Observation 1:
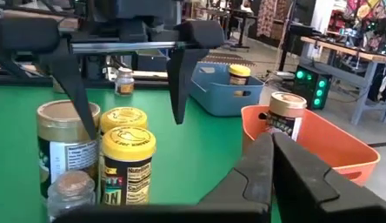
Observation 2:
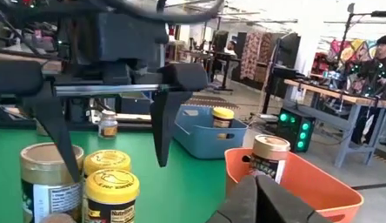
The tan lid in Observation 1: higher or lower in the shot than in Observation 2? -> Higher
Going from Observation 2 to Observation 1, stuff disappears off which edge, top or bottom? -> Top
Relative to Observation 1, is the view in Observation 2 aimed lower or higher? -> Higher
